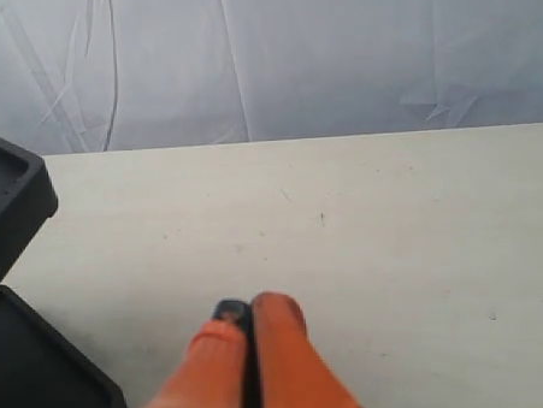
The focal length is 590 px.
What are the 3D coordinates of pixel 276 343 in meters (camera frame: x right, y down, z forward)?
(0.001, 0.022, 0.095)

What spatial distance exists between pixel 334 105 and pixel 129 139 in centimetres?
29.4

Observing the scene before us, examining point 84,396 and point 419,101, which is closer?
point 84,396

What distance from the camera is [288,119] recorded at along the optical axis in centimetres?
73.8

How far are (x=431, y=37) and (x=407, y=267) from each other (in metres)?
0.301

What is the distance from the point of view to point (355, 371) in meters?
0.377

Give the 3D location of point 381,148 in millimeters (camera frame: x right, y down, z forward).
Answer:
(117, -59, 634)

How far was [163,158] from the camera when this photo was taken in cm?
70.6

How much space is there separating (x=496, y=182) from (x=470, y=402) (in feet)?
0.822

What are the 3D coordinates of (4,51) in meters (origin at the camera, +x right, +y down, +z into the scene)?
(-0.357, -0.204, 0.783)

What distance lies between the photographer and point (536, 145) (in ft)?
1.922

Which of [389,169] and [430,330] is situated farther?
[389,169]

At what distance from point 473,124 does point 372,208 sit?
230 millimetres

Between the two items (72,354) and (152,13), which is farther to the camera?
(152,13)

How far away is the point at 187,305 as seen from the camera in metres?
0.459

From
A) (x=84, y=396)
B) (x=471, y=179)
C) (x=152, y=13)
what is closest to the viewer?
(x=84, y=396)

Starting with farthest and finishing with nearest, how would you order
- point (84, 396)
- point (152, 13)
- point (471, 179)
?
1. point (152, 13)
2. point (471, 179)
3. point (84, 396)

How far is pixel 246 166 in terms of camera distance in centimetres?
65.0

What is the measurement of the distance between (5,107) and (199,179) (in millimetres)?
377

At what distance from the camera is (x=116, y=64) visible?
29.69 inches

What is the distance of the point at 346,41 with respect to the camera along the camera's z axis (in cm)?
66.3

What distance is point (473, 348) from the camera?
14.88 inches

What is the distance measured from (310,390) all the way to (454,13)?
611 millimetres
